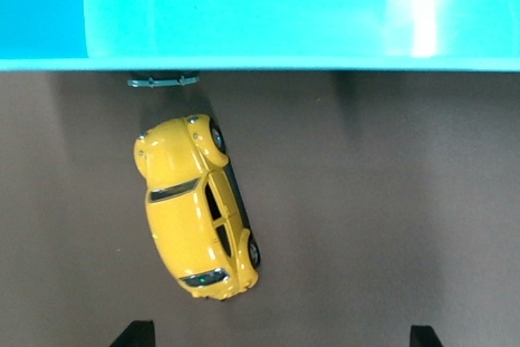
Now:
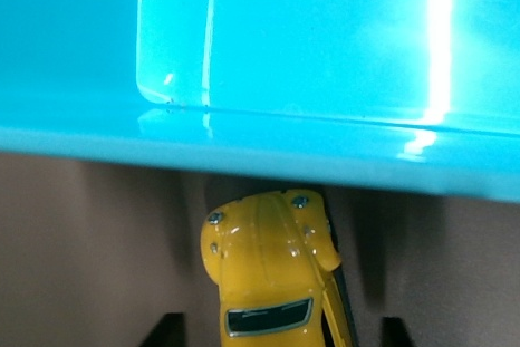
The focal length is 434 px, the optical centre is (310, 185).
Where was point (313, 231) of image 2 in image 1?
[200, 137]
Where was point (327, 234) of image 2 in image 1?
[211, 139]
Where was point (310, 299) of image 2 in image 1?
[198, 178]
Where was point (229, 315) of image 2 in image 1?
[151, 193]
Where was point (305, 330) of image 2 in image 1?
[192, 195]
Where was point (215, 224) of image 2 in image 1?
[142, 139]
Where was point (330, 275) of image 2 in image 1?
[220, 168]
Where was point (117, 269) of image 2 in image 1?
[87, 179]
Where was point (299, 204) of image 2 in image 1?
[192, 121]
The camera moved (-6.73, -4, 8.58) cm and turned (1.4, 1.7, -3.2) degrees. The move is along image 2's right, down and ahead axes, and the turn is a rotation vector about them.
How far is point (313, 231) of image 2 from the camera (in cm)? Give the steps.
In image 1: (200, 137)
Lens distortion: small
Without the rotation = (200, 137) rotated by (-1.4, -1.7, 3.2) degrees = (189, 141)
Shift in x = 189 - 313 = -124 px
Pixels from centre = 189 - 310 = -121 px
Depth = (focal length * move right - pixels from centre * move ahead) / shift = (434 * (-6.73) - (-121) * 8.58) / (-124) = (-2920.82 - (-1038.18)) / (-124) = -1882.64 / (-124) = 15.2 cm
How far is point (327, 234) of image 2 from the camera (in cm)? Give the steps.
In image 1: (211, 139)
Lens distortion: small
Without the rotation = (211, 139) rotated by (-1.4, -1.7, 3.2) degrees = (200, 144)
Shift in x = 200 - 327 = -127 px
Pixels from centre = 200 - 310 = -110 px
Depth = (focal length * move right - pixels from centre * move ahead) / shift = (434 * (-6.73) - (-110) * 8.58) / (-127) = (-2920.82 - (-943.8)) / (-127) = -1977.02 / (-127) = 15.6 cm
